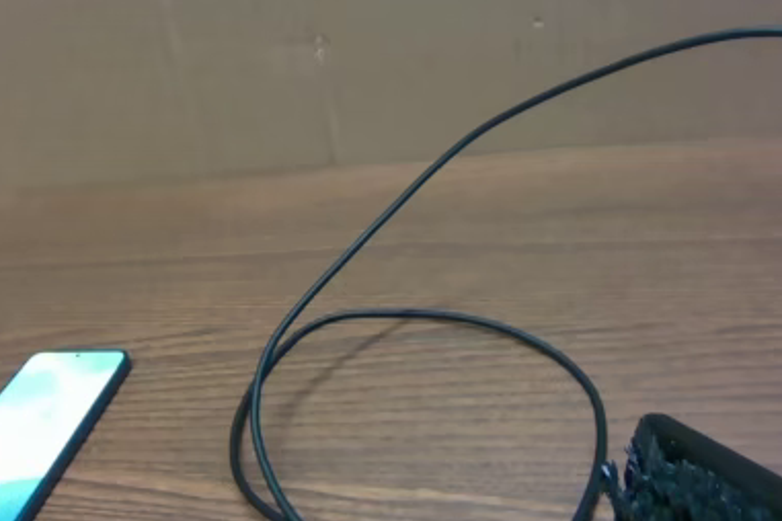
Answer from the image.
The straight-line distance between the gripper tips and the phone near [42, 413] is 13.4 inches.
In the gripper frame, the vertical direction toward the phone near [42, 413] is down.
